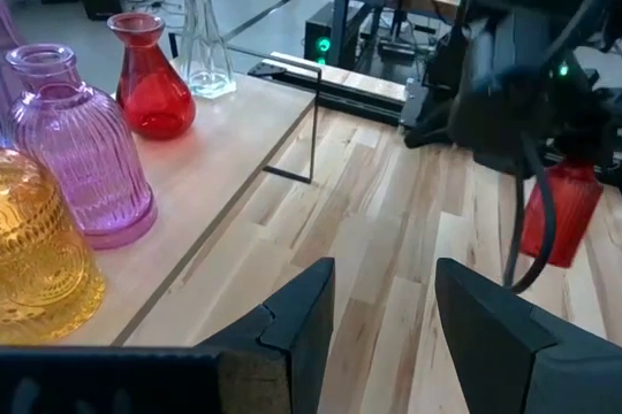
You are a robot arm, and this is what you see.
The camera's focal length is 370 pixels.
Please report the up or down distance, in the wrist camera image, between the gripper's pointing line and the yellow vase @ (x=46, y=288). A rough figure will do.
5 centimetres down
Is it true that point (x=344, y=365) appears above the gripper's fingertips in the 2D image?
no
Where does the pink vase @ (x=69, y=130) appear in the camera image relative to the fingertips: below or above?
above
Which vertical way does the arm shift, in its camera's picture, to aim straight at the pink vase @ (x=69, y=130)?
up
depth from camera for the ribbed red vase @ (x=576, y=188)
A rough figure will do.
around 32 centimetres
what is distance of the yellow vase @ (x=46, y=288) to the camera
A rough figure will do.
around 19 centimetres
